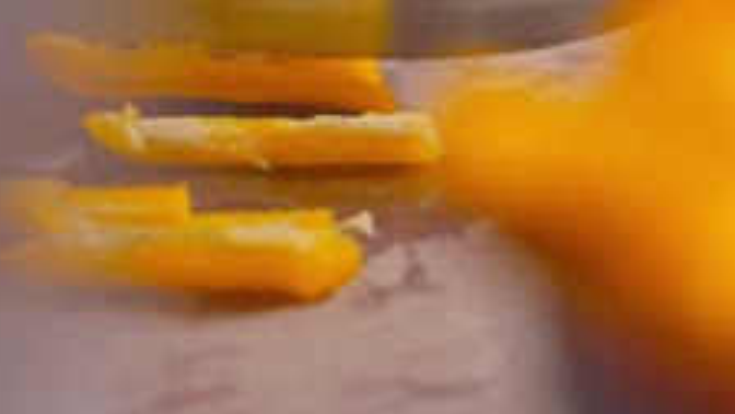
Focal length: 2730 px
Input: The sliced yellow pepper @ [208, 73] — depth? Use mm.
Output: 649mm
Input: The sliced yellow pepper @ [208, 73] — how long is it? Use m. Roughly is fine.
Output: 0.09m
